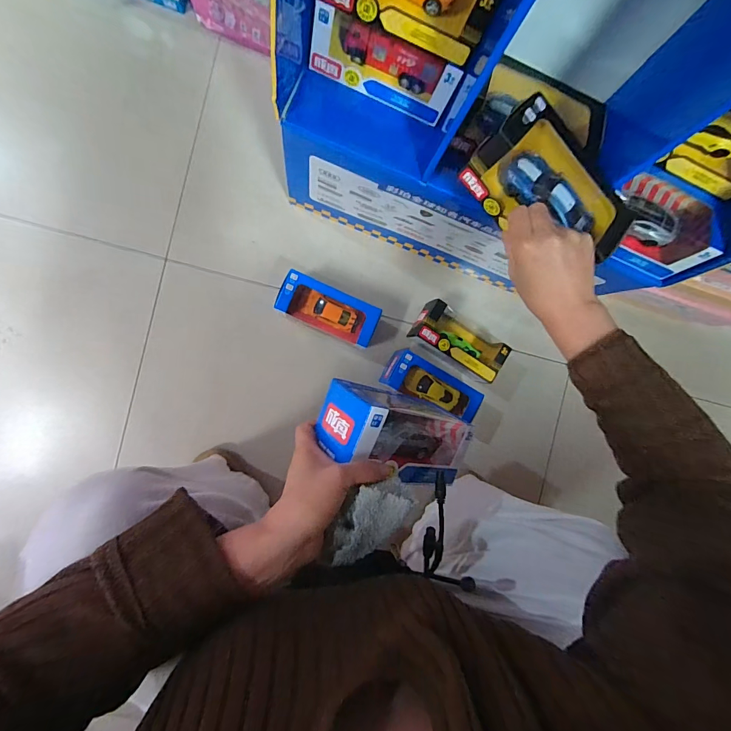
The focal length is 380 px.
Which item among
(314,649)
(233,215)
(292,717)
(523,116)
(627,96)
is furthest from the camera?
(233,215)

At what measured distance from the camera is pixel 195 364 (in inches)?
26.82

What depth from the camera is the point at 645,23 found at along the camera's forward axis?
37.8cm

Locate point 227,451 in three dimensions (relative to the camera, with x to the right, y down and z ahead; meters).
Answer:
(-0.252, 0.157, 0.694)

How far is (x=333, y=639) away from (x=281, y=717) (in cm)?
5.5

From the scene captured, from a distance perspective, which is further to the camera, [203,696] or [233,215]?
[233,215]

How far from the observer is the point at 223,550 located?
0.900 feet

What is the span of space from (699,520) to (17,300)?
93.5 cm

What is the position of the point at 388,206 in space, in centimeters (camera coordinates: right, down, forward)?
(3.4, -23.7, 56.2)

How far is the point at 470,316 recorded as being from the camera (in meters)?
0.770

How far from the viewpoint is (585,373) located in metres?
0.359

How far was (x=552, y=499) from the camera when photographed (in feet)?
2.621

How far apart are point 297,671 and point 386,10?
1.815 ft

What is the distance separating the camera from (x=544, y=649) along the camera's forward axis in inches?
9.22

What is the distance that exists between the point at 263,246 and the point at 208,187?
13.7cm

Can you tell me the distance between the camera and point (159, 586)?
25.8 centimetres

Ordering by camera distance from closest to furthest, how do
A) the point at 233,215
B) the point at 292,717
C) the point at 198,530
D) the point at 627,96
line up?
1. the point at 292,717
2. the point at 198,530
3. the point at 627,96
4. the point at 233,215

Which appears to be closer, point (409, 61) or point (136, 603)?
point (136, 603)

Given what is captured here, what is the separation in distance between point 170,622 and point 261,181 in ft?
2.144

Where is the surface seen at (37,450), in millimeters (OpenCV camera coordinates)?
(-573, 149, 662)

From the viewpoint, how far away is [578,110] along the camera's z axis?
0.455 metres

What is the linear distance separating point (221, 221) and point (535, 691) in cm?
72.6

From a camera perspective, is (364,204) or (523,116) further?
(364,204)
